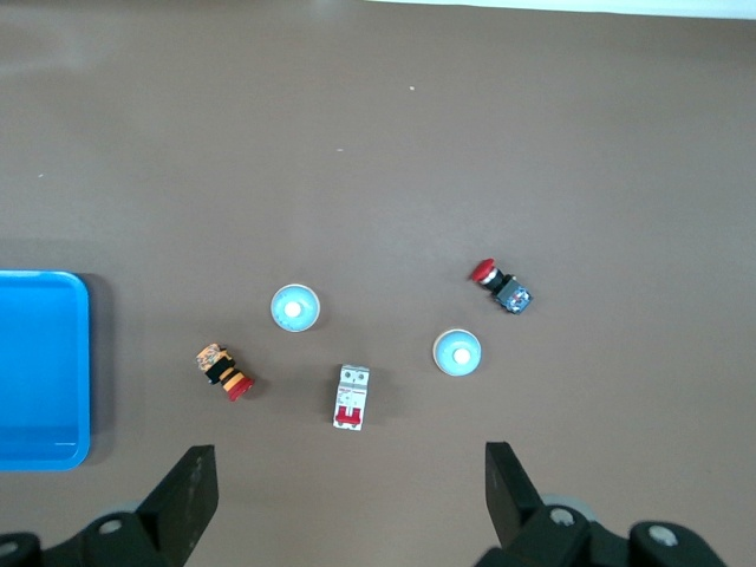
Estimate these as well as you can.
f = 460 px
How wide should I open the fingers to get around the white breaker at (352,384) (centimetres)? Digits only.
3.6

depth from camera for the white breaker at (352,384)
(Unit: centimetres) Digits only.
57.6

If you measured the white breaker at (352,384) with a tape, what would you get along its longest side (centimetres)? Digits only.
7.6

